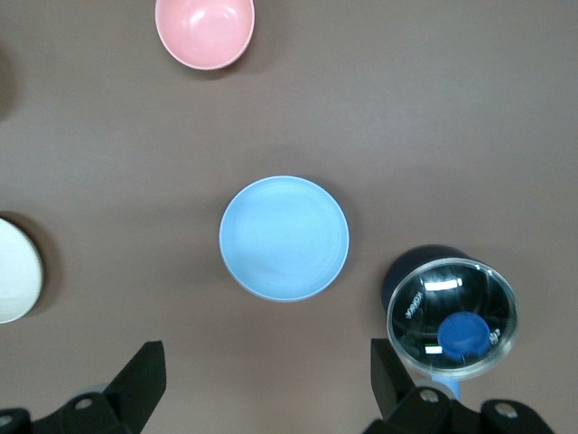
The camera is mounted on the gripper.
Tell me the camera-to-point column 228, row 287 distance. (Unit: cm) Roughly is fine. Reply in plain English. Point column 228, row 287 sits about 58 centimetres away.
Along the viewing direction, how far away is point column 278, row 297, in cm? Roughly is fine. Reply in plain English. 56 centimetres from the camera.
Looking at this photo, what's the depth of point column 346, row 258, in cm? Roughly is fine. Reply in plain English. Roughly 54 centimetres from the viewpoint.
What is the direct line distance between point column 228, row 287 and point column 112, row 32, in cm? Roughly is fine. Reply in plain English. The distance is about 44 centimetres.
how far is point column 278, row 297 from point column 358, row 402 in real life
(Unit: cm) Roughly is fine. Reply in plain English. Straight line: 23 centimetres.
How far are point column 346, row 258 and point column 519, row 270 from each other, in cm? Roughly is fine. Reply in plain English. About 26 centimetres apart.
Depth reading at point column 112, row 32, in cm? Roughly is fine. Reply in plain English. Roughly 53 centimetres.
